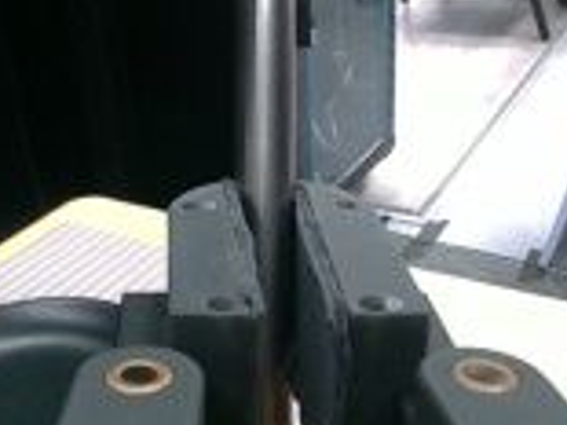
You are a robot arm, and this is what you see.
the surface at column 353, row 97 / the surface at column 429, row 82 distance (metres):
1.0
the surface at column 74, row 130 depth (from camera) (metres):
1.7
viewer distance to the surface at column 393, row 53 (metres):
2.2
foreground pick, the surface at column 353, row 97 vs the surface at column 429, row 82:
surface at column 353, row 97
3D dist the surface at column 451, row 152 to the surface at column 513, row 177 (metres):
0.2
